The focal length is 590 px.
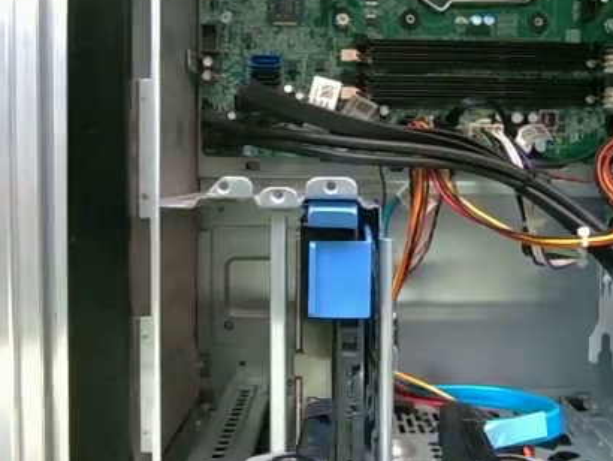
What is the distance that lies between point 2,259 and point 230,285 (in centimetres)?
14.0

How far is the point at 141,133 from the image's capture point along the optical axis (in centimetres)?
19.2

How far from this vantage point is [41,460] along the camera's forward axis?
0.386 metres

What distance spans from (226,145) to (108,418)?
176 mm

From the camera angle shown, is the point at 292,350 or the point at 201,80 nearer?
the point at 292,350

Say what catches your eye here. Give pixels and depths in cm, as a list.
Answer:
- disk (343, 330): 20.9 cm

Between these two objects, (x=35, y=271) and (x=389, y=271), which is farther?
(x=35, y=271)

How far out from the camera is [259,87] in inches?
10.97

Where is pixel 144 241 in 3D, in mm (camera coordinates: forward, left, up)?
(195, 52, -3)

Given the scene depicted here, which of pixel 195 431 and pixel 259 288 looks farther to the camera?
pixel 259 288

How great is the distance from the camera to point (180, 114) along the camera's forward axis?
0.315 metres

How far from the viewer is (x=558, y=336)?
35.8 cm

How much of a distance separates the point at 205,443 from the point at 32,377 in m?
0.156

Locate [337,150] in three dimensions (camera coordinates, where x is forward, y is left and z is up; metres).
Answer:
(0.270, -0.014, 0.037)

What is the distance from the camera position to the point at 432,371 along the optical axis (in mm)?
364

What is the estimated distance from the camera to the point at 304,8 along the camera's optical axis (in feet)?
1.089

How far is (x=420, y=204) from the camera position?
285 millimetres

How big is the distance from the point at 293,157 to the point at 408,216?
0.089 metres
